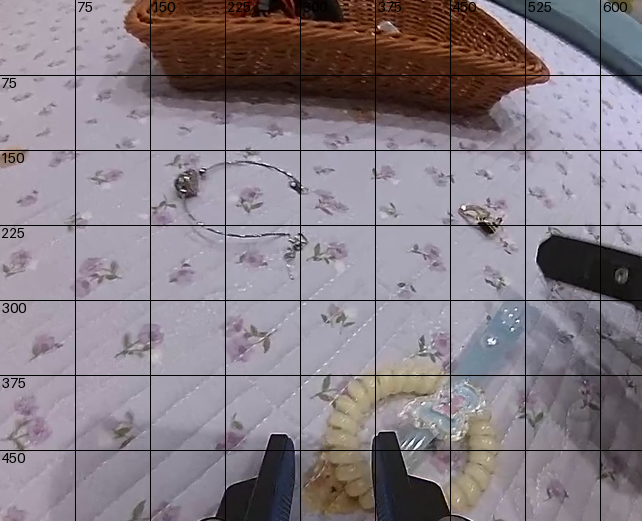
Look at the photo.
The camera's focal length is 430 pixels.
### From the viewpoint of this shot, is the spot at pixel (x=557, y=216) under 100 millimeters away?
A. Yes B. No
B. No

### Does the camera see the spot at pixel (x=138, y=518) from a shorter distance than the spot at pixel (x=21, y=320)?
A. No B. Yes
B. Yes

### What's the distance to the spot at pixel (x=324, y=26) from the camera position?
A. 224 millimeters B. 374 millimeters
A. 224 millimeters

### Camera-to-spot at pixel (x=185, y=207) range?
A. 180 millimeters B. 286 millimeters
A. 180 millimeters

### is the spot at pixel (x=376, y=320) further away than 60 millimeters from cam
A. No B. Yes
B. Yes

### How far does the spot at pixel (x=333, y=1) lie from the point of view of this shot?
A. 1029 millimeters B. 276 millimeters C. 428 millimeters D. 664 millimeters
B. 276 millimeters

